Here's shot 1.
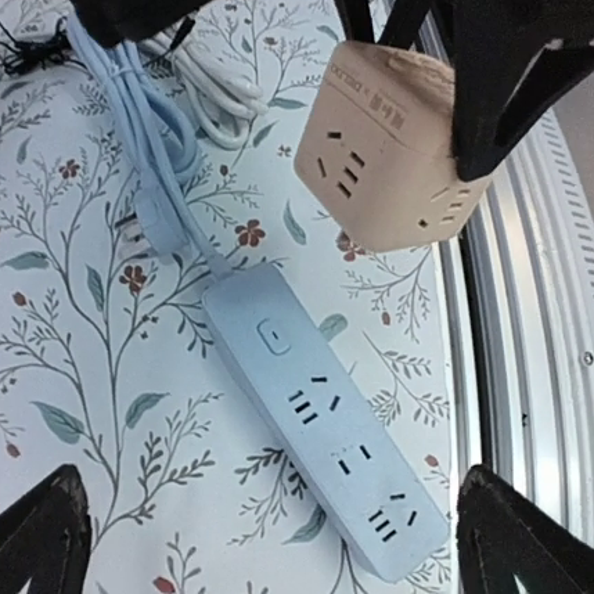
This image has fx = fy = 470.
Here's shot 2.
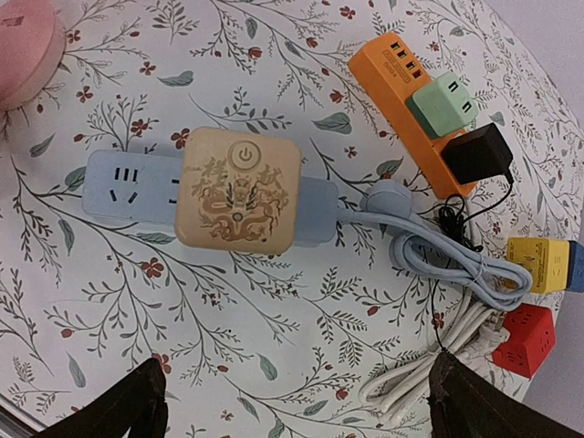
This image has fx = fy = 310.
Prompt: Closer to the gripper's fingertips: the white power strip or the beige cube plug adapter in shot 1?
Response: The beige cube plug adapter

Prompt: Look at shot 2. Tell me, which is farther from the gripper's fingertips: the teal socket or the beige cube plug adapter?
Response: The teal socket

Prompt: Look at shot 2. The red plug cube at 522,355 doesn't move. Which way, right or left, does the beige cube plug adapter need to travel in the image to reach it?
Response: Right

